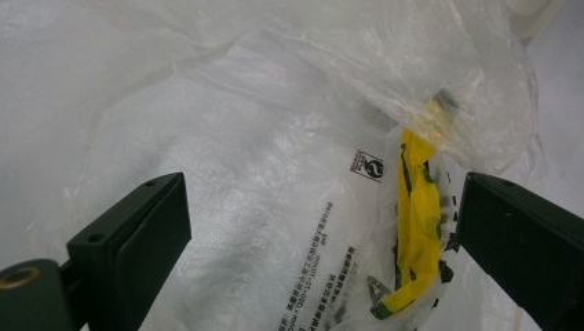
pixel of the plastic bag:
(289, 138)
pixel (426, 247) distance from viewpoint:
0.14 m
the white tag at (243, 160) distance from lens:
White tag not found
